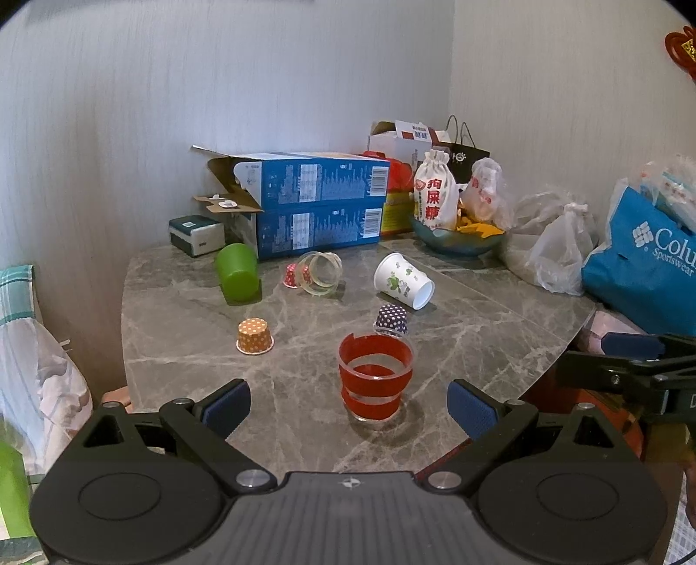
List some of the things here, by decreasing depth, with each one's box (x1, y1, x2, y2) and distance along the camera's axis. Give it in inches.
blue bowl: [410, 217, 504, 257], 26.6 in
white drawstring bag: [414, 150, 459, 231], 26.0 in
small dark green box: [169, 215, 225, 257], 24.4 in
blue cardboard box: [196, 153, 389, 259], 23.6 in
red polka dot cup: [283, 263, 311, 289], 21.2 in
clear plastic cup: [295, 251, 343, 296], 20.8 in
white paper cup: [374, 253, 435, 310], 19.2 in
green cup: [214, 243, 260, 302], 18.6 in
black polka dot cup: [374, 304, 408, 336], 16.5 in
orange polka dot cup: [236, 318, 274, 355], 14.7 in
clear cup with red stripes: [337, 332, 416, 422], 11.5 in

